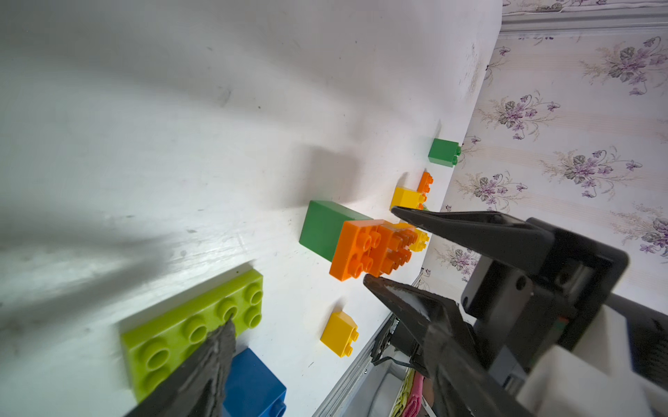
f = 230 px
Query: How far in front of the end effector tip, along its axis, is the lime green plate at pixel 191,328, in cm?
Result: 0.8 cm
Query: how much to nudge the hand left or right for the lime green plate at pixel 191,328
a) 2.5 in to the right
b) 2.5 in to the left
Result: b
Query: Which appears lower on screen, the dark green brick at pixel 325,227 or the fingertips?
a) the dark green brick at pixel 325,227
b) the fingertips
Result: b
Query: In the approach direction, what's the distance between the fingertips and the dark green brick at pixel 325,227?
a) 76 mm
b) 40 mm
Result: a
